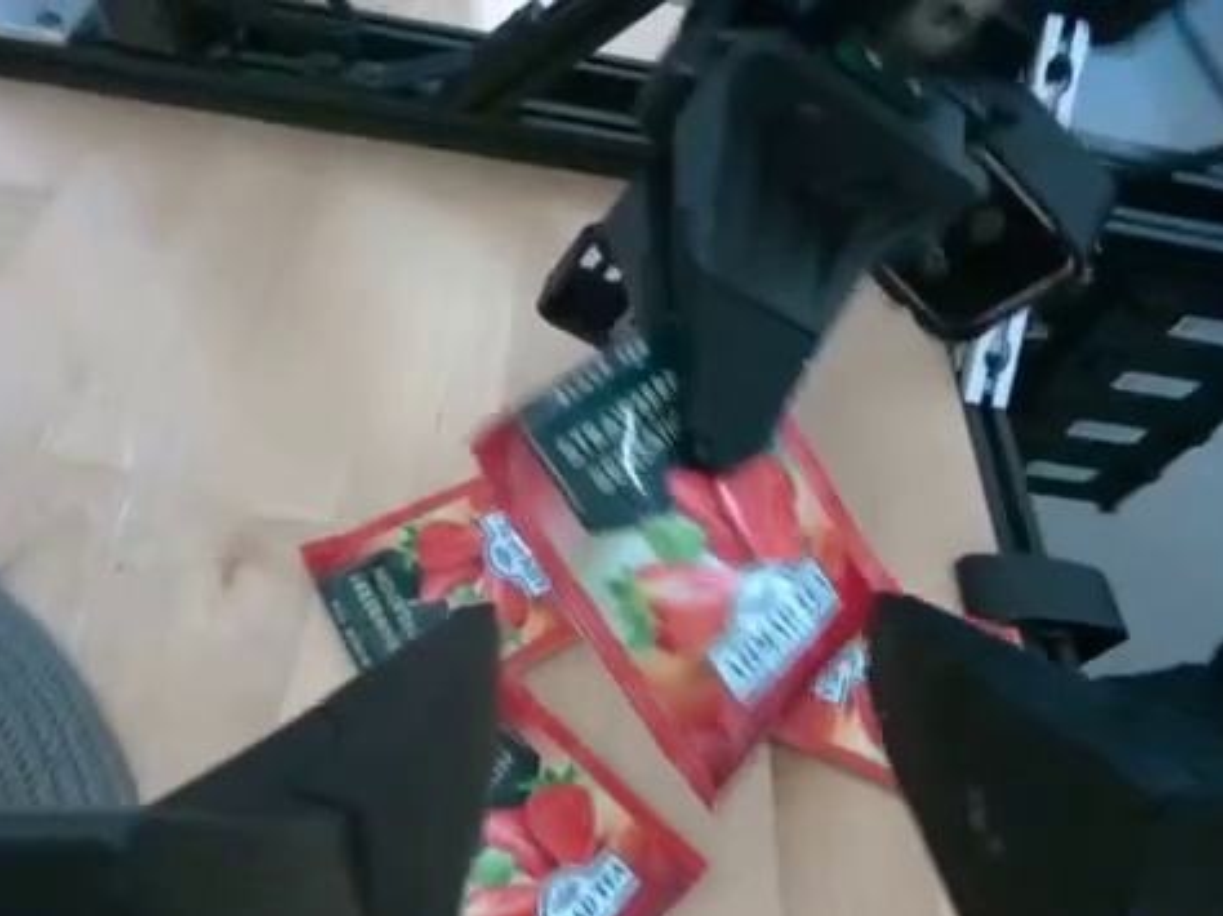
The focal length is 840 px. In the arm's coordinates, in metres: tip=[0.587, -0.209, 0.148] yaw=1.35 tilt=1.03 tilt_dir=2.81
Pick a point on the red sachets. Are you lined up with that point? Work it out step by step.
Red sachets: at (710, 581)
Spot straight below the gripper: (542, 869)
Error right in the picture ≈ 0.014 m
Error up in the picture ≈ 0.023 m
Picture right, in the arm's axes = (cos(yaw), sin(yaw)) = (cos(1.35), sin(1.35)) = (0.219, 0.976)
Picture up, in the arm's axes = (-sin(yaw), cos(yaw)) = (-0.976, 0.219)
Move = error right × picture right + error up × picture up = 0.014 × (0.219, 0.976) + 0.023 × (-0.976, 0.219) = (-0.019, 0.019) m
Goal = tip + move = (0.587, -0.209) + (-0.019, 0.019) = (0.568, -0.190) m
Length of the move = √((-0.019)² + 0.019²) = 0.027 m
Lined up (within 0.02 m)? 0.027 ≥ 0.02, so no
